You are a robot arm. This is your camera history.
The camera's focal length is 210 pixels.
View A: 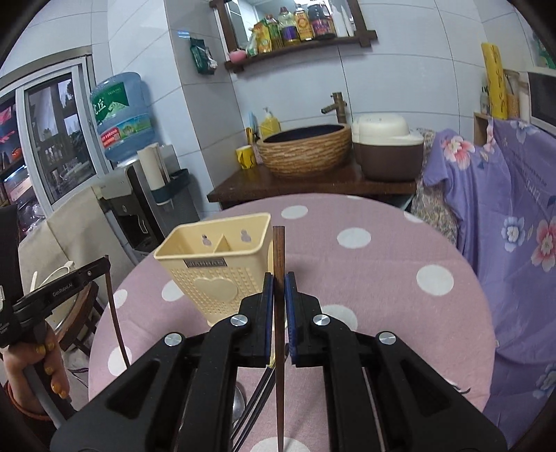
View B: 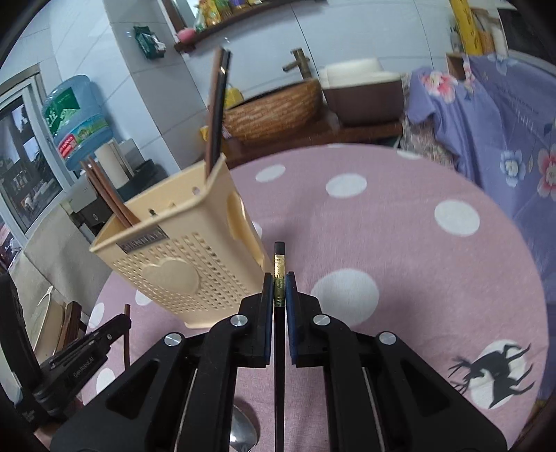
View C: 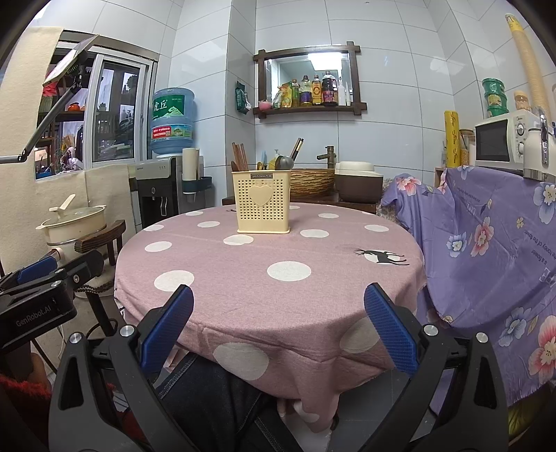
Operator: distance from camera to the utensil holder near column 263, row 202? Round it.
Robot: It's roughly 52 centimetres from the lens.
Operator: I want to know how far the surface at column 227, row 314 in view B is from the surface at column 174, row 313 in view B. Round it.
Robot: Close to 7 centimetres.
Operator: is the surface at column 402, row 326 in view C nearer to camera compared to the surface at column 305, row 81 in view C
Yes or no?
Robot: yes
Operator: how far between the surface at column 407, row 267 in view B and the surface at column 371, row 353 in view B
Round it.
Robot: About 17 centimetres.
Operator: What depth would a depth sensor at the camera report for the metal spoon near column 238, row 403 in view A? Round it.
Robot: The metal spoon near column 238, row 403 in view A sits about 19 centimetres away.
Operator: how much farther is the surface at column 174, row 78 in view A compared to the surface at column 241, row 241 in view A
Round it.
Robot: About 38 centimetres.
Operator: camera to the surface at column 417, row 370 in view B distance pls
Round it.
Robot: It's 5 centimetres away.
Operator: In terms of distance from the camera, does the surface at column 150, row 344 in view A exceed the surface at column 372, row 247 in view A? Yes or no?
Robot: no
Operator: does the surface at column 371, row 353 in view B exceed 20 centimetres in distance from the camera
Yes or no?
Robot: no
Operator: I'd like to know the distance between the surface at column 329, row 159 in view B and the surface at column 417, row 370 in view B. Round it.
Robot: I'd say 43 centimetres.
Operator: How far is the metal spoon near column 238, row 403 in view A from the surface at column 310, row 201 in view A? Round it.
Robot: Estimated: 51 centimetres.
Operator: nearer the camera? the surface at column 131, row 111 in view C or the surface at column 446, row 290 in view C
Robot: That would be the surface at column 446, row 290 in view C.
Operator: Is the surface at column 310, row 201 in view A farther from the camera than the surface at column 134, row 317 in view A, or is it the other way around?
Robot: Farther: the surface at column 310, row 201 in view A
